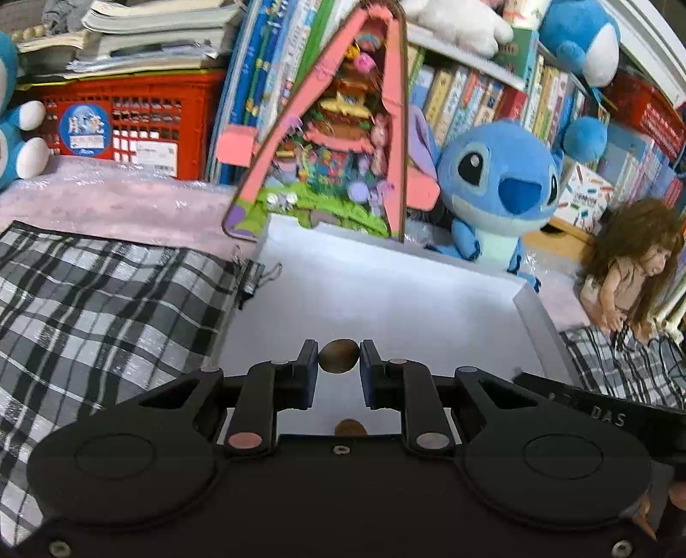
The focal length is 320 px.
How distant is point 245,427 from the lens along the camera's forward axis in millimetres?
63

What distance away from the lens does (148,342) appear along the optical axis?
17.5 centimetres

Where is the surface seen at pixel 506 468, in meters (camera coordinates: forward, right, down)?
(0.046, 0.031, 0.037)

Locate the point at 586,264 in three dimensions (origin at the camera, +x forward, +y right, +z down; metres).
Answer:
(0.440, 0.431, -0.011)

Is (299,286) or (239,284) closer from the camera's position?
(239,284)

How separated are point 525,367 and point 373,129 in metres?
0.265

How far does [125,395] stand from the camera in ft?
0.478

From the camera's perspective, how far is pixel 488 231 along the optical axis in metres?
0.321

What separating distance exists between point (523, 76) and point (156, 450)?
49.4 centimetres

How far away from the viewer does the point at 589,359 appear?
0.278m

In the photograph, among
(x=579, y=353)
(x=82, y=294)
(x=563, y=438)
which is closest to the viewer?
(x=563, y=438)

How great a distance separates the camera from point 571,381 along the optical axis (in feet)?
0.759

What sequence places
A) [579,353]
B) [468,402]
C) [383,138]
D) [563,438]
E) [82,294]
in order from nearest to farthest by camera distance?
[563,438] < [468,402] < [82,294] < [383,138] < [579,353]

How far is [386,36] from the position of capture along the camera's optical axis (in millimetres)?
191

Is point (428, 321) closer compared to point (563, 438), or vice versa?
point (563, 438)

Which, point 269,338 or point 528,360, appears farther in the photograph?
point 528,360

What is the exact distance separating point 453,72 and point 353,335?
341 mm

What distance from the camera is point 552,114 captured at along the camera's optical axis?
37.2 cm

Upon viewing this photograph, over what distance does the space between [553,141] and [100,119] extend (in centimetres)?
65.5

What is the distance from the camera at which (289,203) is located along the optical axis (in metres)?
0.291

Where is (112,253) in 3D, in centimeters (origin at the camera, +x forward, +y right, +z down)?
(22.8, -20.0, -1.5)

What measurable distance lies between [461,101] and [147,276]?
40.6 centimetres

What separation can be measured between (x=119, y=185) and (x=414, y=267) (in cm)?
34.5
